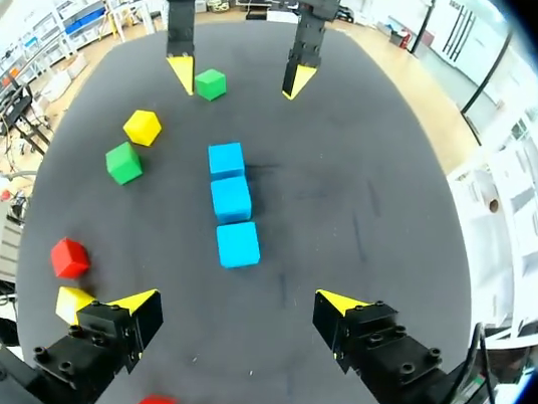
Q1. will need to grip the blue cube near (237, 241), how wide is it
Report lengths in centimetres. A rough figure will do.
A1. It's about 3 centimetres across.

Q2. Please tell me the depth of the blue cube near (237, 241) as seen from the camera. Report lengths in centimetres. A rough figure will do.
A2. 16 centimetres, roughly.

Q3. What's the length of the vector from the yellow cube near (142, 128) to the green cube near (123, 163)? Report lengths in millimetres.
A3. Estimated: 49 millimetres.

